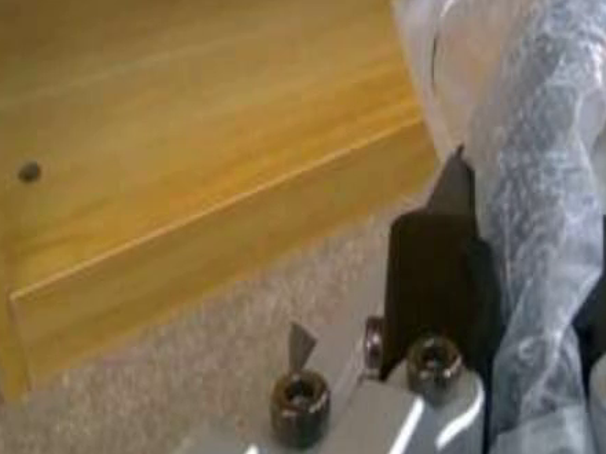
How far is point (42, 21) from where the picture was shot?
55.0 centimetres

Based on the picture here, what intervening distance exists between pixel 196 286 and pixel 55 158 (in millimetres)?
117

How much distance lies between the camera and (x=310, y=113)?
54.0 cm

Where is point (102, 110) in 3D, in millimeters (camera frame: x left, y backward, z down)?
(139, -515, -63)

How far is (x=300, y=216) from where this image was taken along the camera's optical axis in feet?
1.78

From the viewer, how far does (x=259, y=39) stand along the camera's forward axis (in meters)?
0.57

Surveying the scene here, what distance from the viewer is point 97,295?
1.564ft

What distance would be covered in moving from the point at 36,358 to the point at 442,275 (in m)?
0.42

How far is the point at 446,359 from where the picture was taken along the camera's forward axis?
3.93 inches

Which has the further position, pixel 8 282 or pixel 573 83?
pixel 8 282

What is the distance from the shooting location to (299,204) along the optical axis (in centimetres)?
53.3

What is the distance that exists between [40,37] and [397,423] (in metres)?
0.51

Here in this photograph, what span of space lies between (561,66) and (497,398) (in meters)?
0.05

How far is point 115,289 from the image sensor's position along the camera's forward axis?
1.579 ft

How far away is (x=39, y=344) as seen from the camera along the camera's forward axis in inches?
18.80

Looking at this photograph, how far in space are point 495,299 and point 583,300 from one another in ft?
0.05

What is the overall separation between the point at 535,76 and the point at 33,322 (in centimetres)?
40.7

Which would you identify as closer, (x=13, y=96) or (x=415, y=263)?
(x=415, y=263)

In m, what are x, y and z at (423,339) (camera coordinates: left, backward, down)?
(-0.019, -0.102, 0.013)

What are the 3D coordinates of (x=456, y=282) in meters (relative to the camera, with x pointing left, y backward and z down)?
(-0.026, -0.110, 0.007)

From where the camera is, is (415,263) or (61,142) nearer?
(415,263)
